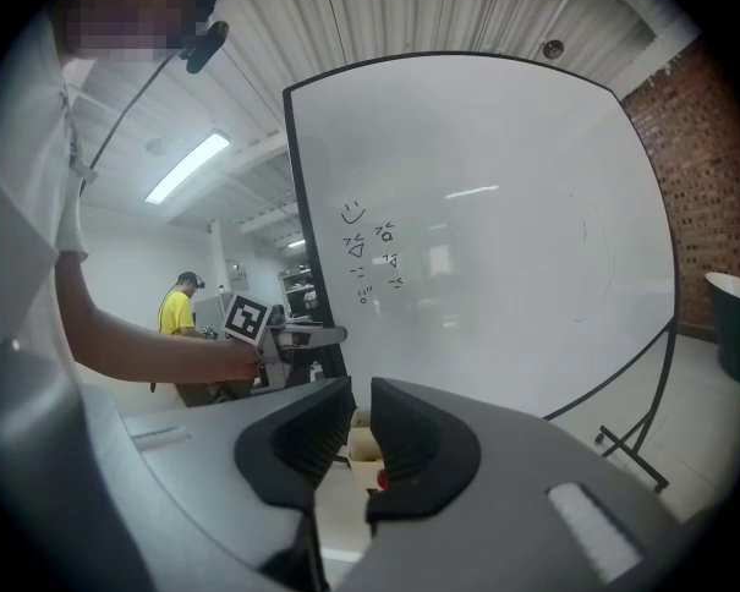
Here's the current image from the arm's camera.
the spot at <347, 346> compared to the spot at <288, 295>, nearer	the spot at <347, 346>
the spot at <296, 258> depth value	442 cm
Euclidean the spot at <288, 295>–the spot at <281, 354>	455 cm
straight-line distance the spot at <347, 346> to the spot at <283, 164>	257 cm
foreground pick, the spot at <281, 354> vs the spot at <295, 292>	the spot at <281, 354>
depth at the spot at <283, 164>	189 cm
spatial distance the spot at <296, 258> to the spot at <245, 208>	193 cm
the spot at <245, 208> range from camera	259 cm
